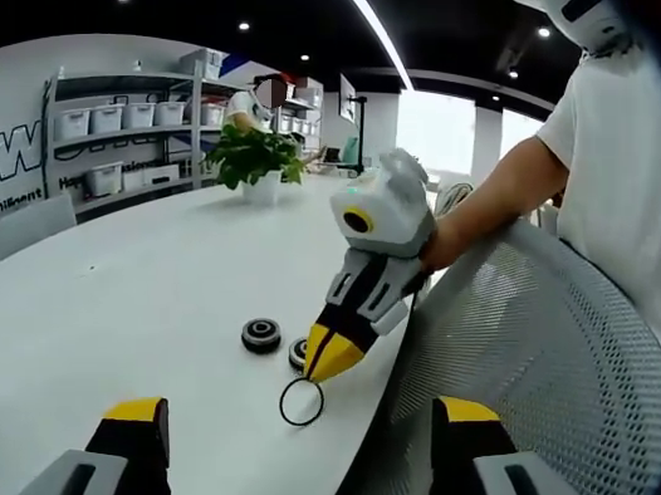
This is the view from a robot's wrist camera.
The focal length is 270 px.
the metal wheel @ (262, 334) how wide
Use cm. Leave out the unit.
4
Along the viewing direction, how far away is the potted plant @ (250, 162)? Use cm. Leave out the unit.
83
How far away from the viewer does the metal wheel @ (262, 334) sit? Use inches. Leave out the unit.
11
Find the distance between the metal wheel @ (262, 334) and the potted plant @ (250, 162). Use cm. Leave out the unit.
74
